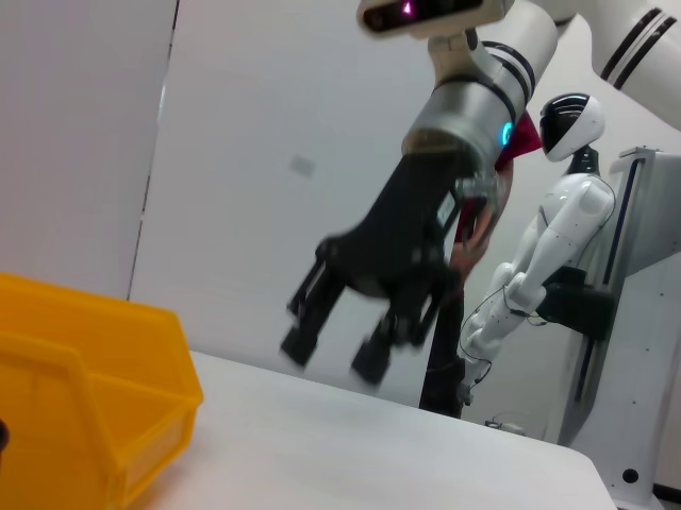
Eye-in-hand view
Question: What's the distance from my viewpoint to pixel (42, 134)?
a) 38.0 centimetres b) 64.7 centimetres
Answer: b

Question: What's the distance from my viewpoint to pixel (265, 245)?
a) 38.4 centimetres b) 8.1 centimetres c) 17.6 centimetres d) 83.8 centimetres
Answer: d

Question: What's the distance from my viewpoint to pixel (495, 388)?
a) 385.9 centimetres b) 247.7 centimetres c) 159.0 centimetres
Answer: b

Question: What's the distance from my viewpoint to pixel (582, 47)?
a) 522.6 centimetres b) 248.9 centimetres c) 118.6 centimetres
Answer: b

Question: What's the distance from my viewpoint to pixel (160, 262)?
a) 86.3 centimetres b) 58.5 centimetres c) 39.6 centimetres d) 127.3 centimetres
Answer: a

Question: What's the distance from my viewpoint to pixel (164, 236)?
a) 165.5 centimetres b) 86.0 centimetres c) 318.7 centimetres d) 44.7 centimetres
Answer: b

